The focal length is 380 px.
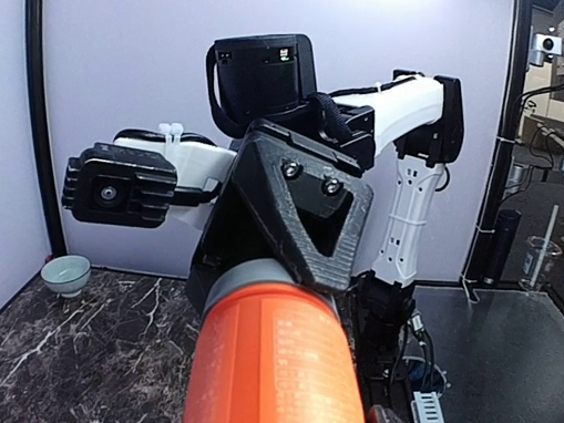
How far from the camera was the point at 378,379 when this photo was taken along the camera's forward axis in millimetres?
554

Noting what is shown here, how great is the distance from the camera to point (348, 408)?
0.08m

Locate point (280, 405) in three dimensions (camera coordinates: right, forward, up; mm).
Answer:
(0, 77, -43)

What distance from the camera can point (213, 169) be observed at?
0.659ft

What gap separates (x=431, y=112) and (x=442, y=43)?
1.015 feet

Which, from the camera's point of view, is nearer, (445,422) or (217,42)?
(217,42)

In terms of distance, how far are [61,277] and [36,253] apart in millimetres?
168

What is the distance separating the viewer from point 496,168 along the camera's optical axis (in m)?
0.71

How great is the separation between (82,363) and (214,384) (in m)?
0.59

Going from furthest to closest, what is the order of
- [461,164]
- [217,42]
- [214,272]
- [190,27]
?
[461,164], [190,27], [217,42], [214,272]

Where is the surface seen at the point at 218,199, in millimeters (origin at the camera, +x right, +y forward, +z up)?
(-31, 187, 6)

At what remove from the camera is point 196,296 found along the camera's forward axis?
0.19m

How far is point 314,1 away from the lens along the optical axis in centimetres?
63.1

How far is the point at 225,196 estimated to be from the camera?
0.18 metres

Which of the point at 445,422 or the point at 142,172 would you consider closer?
the point at 142,172

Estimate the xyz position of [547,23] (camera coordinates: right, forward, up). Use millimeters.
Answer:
(534, 571, 382)

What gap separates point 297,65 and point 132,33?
0.59m

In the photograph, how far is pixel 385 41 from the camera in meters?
0.65

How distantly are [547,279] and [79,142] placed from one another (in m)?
1.21

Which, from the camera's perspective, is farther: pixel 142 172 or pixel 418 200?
pixel 418 200

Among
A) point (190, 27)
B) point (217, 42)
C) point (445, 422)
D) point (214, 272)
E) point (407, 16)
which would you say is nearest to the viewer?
point (214, 272)

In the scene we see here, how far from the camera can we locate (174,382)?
531mm

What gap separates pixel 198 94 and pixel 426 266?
24.50 inches
